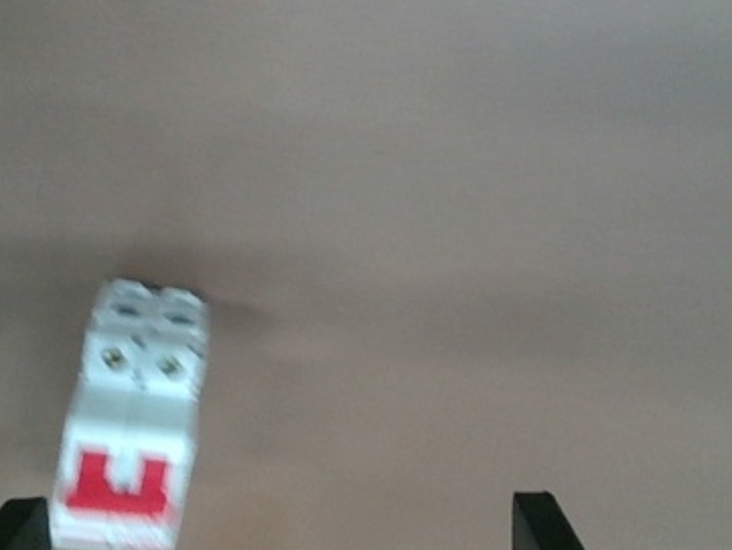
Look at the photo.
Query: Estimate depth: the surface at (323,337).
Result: around 29.9 cm
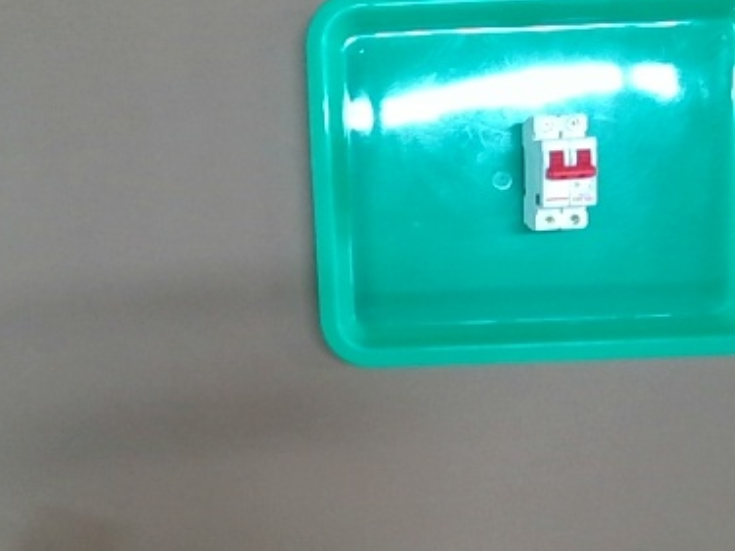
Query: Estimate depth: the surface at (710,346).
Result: around 54.9 cm
